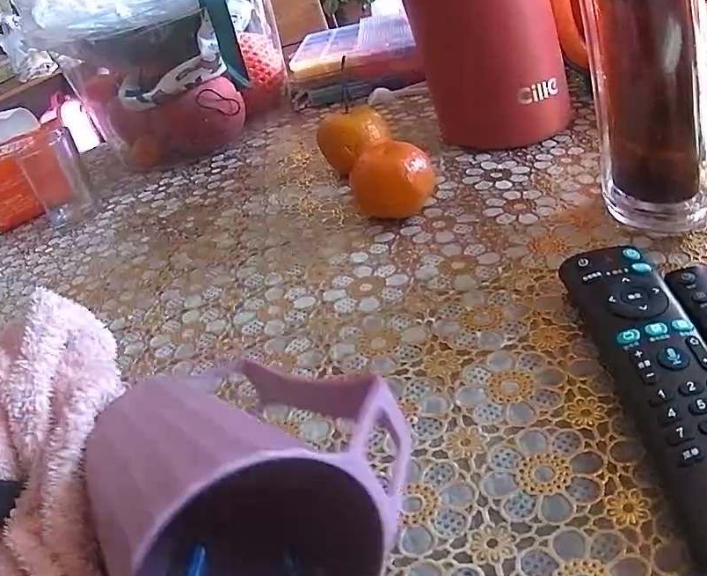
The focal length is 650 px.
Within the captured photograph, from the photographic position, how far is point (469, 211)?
0.39 metres

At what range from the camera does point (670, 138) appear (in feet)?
1.00

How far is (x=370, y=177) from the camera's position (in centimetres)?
39.2

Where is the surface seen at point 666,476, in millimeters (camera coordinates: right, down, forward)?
(110, 58, 200)

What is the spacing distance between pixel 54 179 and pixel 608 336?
466 millimetres

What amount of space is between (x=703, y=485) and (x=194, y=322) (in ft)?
0.90

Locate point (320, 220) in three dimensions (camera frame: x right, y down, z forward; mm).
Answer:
(-21, -44, 426)

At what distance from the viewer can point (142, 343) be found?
14.13 inches

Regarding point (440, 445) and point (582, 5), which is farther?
point (582, 5)

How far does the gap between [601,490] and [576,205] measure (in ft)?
0.67

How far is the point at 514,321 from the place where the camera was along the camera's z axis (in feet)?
0.99

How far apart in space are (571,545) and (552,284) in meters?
0.15

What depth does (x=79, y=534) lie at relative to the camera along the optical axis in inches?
7.21

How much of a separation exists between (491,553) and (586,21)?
0.848ft

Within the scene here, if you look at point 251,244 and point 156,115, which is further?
point 156,115

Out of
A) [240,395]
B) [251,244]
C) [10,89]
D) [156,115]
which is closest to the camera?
[240,395]

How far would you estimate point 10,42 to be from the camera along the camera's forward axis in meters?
1.54

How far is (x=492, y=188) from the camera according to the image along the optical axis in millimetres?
414

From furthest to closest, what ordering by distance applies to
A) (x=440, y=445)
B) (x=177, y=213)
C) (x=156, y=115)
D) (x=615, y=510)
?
1. (x=156, y=115)
2. (x=177, y=213)
3. (x=440, y=445)
4. (x=615, y=510)

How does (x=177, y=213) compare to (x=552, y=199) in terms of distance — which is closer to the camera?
(x=552, y=199)

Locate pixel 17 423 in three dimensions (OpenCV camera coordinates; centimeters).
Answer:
(-11.9, 4.5, 20.6)

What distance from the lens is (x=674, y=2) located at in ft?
0.86

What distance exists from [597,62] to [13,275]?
46.4 centimetres
